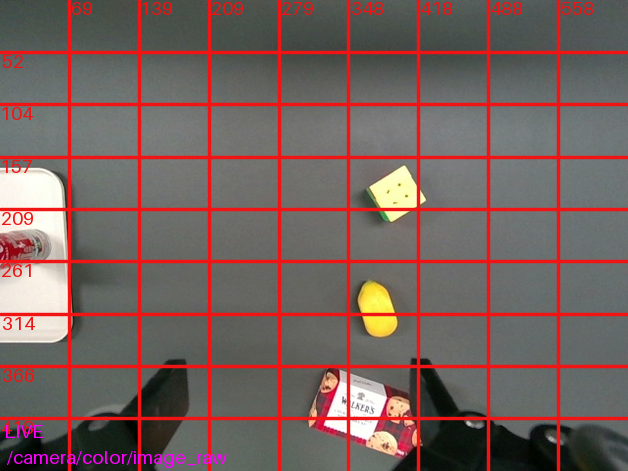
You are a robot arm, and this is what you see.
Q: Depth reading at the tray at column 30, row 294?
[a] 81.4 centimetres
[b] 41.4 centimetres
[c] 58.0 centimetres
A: [c]
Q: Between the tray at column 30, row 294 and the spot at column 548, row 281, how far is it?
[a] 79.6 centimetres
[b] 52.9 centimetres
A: [a]
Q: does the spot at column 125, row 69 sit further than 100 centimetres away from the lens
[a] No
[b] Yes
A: [a]
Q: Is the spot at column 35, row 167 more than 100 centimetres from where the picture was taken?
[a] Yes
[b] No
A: [b]
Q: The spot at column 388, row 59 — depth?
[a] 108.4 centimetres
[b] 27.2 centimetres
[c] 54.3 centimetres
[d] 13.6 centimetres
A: [c]
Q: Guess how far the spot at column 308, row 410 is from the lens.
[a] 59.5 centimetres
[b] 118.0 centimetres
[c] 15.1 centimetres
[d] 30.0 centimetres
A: [a]
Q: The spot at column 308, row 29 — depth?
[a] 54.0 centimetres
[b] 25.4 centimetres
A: [a]
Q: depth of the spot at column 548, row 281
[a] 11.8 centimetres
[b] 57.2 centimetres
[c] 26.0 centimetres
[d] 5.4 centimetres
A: [b]
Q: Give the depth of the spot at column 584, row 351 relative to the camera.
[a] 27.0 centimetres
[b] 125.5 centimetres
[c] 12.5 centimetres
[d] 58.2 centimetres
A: [d]
